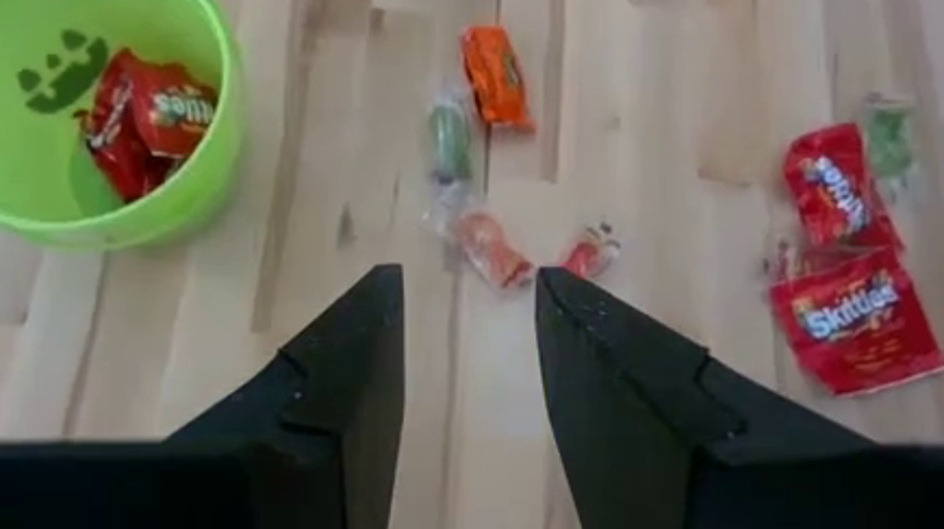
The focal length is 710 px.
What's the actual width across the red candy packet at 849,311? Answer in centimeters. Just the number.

8.2

